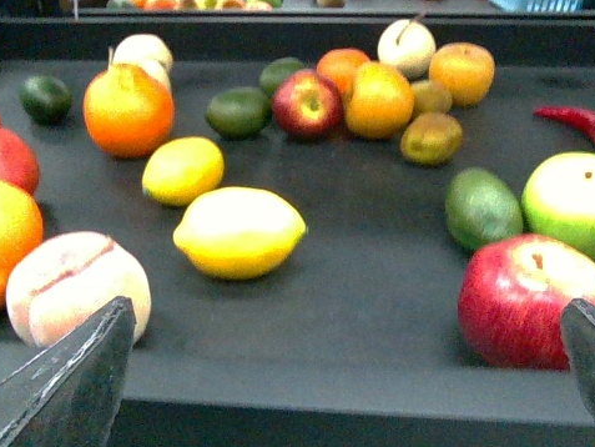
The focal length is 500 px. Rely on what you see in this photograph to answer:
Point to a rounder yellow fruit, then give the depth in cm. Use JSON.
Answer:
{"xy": [181, 169], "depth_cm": 45.5}

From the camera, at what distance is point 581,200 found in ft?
1.18

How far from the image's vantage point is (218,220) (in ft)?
1.17

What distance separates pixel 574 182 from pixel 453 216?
0.301ft

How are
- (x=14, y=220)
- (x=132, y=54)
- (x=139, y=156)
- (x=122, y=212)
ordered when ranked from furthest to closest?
(x=132, y=54)
(x=139, y=156)
(x=122, y=212)
(x=14, y=220)

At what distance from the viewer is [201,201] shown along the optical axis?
376mm

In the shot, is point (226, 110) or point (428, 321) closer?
point (428, 321)

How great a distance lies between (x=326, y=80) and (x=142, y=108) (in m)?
0.21

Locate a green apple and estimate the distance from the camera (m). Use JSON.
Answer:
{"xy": [584, 202], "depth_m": 0.359}

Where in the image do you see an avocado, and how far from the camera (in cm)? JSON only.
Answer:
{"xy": [484, 207], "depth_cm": 38.4}

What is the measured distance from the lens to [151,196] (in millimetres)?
465

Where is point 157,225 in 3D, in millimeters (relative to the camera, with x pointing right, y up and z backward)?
(-125, -1, -445)

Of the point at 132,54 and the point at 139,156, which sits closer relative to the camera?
the point at 139,156

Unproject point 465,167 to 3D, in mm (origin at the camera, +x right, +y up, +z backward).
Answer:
(182, 60, -533)

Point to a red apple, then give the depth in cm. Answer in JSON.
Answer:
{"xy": [534, 299], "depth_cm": 25.3}

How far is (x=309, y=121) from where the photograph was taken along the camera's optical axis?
1.873 feet

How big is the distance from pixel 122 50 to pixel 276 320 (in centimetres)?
56.4

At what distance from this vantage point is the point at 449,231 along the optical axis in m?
0.43

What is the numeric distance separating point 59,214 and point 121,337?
0.42m

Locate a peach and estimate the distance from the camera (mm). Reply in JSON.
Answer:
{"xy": [76, 287], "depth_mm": 273}

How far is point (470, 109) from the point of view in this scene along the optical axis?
676 mm

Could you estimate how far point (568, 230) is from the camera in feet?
1.20

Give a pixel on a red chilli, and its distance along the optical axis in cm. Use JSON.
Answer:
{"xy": [589, 126], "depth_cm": 58.6}
